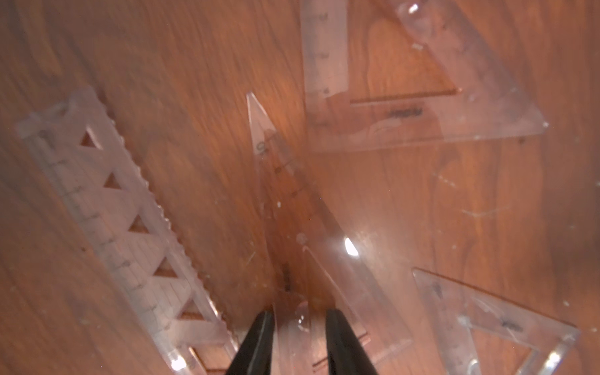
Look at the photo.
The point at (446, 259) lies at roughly 0.094 meters from the camera.
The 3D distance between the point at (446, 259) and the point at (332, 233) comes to 0.050 meters.
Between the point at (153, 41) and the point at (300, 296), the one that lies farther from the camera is the point at (300, 296).
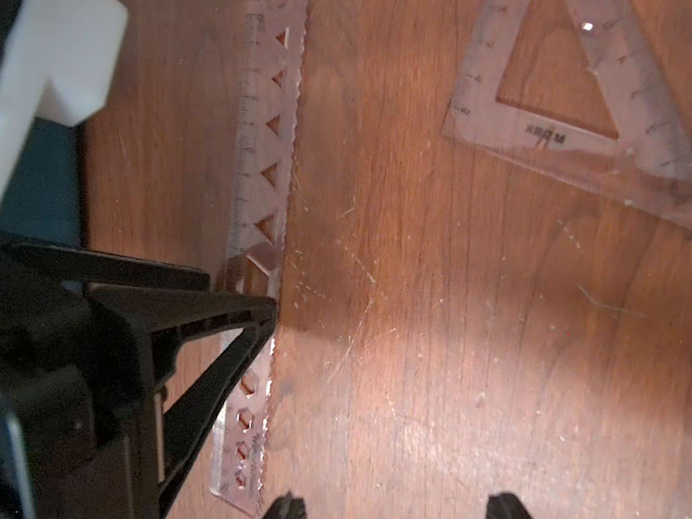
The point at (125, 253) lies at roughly 0.243 meters from the camera.
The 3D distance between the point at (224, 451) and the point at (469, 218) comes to 0.152 meters.
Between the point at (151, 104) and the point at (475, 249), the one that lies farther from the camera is the point at (151, 104).
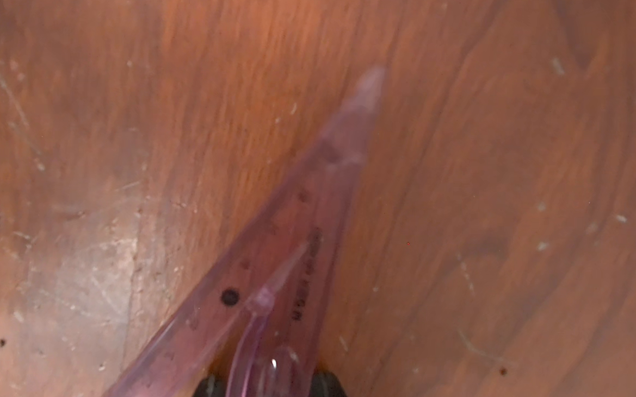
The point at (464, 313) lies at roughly 0.096 meters from the camera.
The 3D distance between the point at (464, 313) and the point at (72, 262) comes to 0.095 meters.
